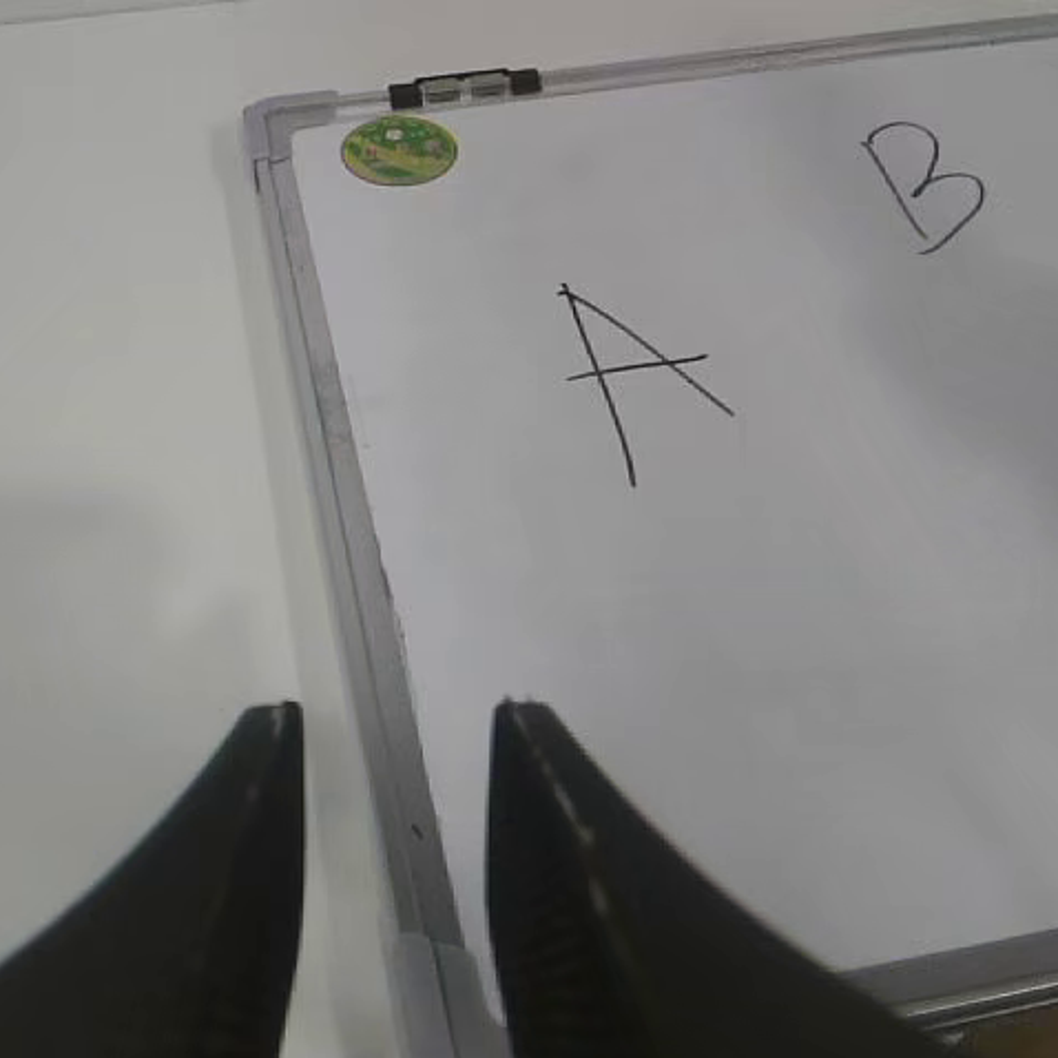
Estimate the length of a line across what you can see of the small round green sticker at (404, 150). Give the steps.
Actual size ~ 5.4 cm
Edge pixels: (344, 150), (457, 150)
Size in the image = 457 - 344 = 113 px
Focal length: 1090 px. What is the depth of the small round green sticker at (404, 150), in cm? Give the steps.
Distance from the camera = focal length * actual size / size in the image = 1090 * 5.4 / 113 = 52.1 cm
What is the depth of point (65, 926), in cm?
7.6
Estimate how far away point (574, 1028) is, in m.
0.078
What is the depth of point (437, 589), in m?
0.374
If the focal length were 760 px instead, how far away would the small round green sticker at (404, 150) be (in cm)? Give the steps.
Distance from the camera = focal length * actual size / size in the image = 760 * 5.4 / 113 = 36.3 cm
